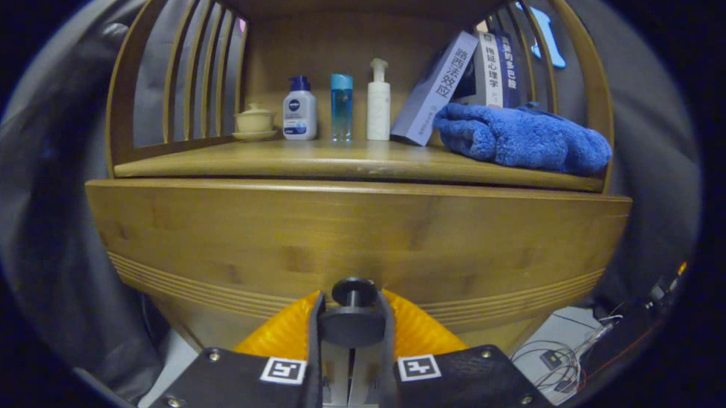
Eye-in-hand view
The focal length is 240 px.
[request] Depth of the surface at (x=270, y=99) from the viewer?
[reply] 18.1 inches
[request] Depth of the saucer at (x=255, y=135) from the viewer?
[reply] 15.7 inches
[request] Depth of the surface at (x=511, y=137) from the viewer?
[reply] 6.9 inches
